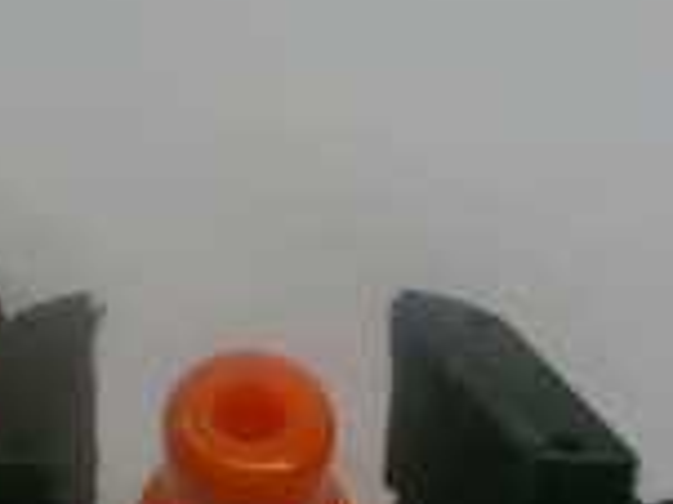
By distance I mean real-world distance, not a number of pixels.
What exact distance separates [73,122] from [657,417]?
11.2 cm

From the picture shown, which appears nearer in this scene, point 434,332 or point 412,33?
point 434,332

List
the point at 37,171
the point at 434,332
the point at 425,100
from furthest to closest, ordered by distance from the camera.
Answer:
the point at 425,100
the point at 37,171
the point at 434,332

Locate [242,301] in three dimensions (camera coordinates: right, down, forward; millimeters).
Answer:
(-15, 8, 154)

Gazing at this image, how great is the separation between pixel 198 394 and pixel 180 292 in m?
0.071

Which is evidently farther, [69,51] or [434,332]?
[69,51]

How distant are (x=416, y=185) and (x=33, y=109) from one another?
74 millimetres

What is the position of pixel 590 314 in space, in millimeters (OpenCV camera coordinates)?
(38, 10, 159)

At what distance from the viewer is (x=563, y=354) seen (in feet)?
0.500

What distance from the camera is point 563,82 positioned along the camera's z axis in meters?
0.200

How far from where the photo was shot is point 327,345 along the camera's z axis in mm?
149

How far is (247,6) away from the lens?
0.211 metres

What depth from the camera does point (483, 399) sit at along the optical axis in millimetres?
81

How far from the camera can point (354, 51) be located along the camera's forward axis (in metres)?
0.203

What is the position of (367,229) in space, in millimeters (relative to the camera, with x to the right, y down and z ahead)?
(5, -4, 167)

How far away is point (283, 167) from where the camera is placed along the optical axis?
17.6cm

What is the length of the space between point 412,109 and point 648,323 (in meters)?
0.060

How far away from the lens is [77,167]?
17.2 centimetres

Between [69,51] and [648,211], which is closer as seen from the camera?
[648,211]

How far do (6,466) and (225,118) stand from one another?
12.5 cm

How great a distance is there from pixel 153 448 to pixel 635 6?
145mm

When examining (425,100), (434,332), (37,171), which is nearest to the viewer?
(434,332)

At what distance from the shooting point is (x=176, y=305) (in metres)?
0.152
